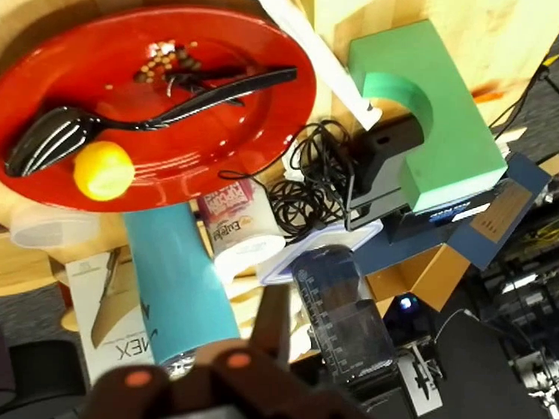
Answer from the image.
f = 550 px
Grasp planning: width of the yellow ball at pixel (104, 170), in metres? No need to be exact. Best guess: 0.05 m.
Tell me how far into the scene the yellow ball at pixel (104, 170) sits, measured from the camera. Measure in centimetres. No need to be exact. That's 43 cm.
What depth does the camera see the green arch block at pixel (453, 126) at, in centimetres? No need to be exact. Somewhere near 44 cm.
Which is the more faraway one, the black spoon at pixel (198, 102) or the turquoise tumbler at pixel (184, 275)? Probably the turquoise tumbler.
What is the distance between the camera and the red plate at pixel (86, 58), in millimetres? That's 360 mm.
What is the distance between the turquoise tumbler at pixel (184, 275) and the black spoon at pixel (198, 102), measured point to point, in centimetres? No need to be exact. Looks like 21 cm.
